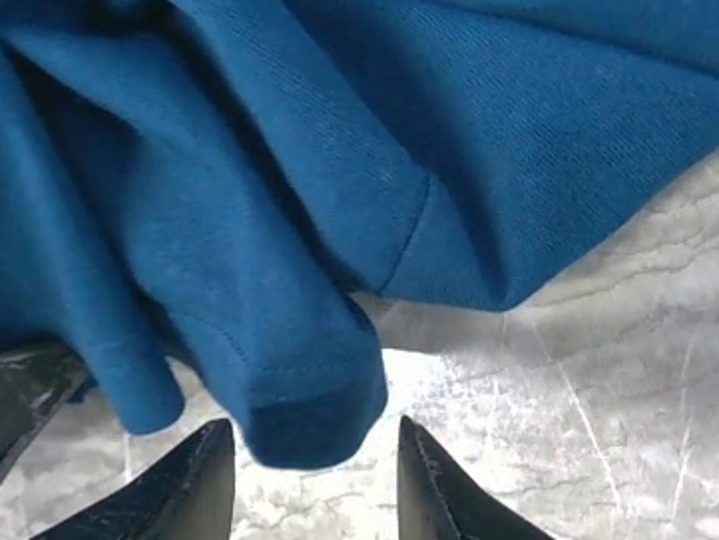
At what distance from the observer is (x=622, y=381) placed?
6.30 inches

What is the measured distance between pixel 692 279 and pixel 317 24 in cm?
8.4

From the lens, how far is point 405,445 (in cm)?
12.9

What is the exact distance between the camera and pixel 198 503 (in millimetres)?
109

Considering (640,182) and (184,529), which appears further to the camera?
(640,182)

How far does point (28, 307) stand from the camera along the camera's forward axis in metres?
0.167

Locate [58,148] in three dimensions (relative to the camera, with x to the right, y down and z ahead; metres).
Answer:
(-0.051, -0.021, 0.134)

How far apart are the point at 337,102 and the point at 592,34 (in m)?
0.045

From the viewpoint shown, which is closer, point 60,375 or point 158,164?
point 158,164

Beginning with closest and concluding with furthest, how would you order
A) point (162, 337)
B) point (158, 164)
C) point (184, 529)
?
point (184, 529)
point (158, 164)
point (162, 337)

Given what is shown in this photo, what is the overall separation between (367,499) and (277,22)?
0.117m

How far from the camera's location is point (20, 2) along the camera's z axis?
12.5 cm

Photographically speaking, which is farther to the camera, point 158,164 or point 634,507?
point 634,507

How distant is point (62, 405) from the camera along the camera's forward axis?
20.2 cm

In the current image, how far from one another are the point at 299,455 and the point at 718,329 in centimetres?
8.5

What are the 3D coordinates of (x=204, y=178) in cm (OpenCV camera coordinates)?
(-2.6, -1.5, 13.1)

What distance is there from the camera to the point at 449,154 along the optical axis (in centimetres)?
13.9

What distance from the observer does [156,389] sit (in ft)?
0.509

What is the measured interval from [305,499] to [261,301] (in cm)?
8.5

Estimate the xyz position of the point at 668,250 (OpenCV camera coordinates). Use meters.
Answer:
(0.058, -0.004, 0.150)

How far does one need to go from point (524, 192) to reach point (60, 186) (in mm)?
79

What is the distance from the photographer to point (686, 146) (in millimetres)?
135

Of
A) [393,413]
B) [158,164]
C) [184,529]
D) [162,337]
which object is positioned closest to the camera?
[184,529]
